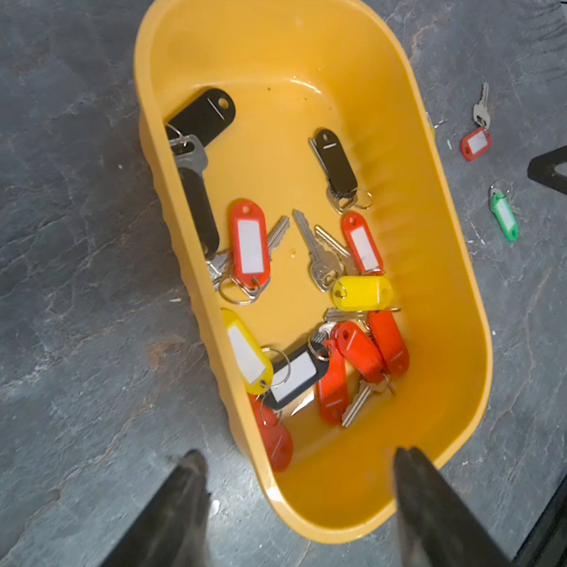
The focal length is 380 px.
[INFO] the black-tagged key at x=326, y=142 L/R of the gripper: Right.
[INFO] the red-tagged key at x=246, y=216 L/R of the gripper: Left.
[INFO] the silver key at x=322, y=259 L/R of the gripper: Right.
[INFO] wrist-cam vertical offset from the tool axis to the black-tagged key at x=326, y=142: Up 1 inch.
[INFO] fingertip approach offset of the red-tagged key at x=246, y=216: 6 inches.
